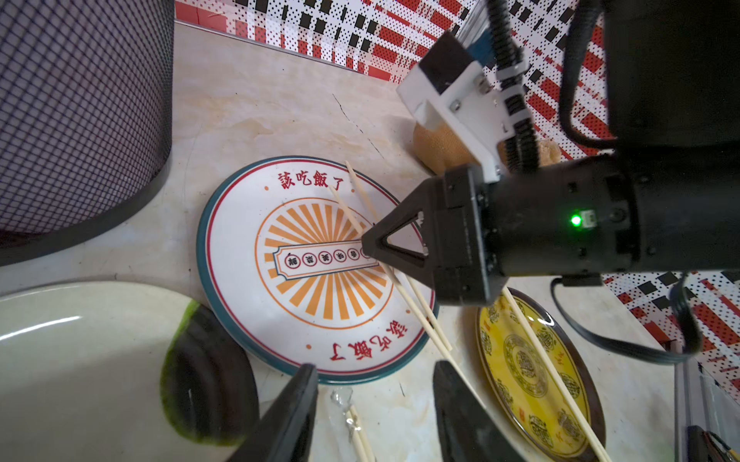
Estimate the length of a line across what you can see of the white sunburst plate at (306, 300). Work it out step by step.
Real span: about 17.6 cm
Edges: (246, 167), (347, 382)
Apparent span = sqrt((347 - 246)^2 + (382 - 167)^2) = 238 px
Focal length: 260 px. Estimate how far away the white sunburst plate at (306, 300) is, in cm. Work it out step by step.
Distance from the camera = focal length * real span / apparent span = 260 * 17.6 / 238 = 19.2 cm
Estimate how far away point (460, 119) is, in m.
0.162
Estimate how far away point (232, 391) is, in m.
0.138
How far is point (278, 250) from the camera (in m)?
0.209
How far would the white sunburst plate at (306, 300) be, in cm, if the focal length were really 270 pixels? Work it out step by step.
Distance from the camera = focal length * real span / apparent span = 270 * 17.6 / 238 = 20.0 cm
